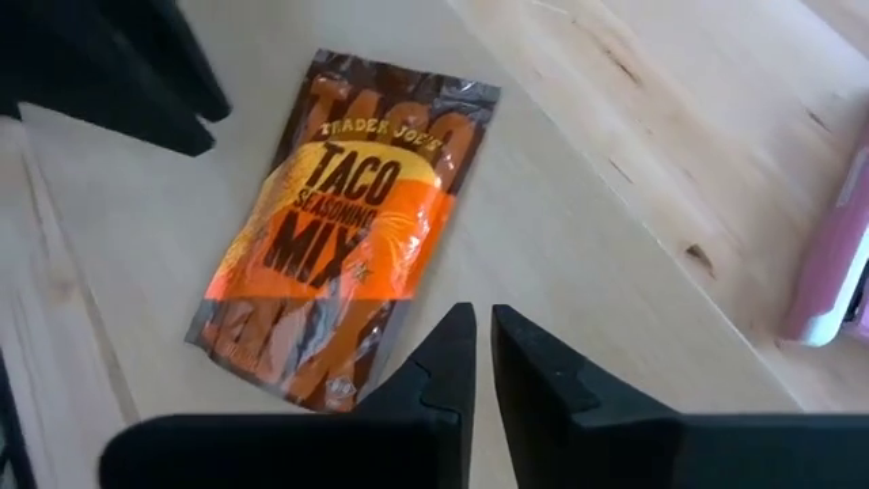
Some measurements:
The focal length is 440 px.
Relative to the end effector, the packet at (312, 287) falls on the left.
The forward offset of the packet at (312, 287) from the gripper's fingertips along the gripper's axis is 3.6 centimeters.
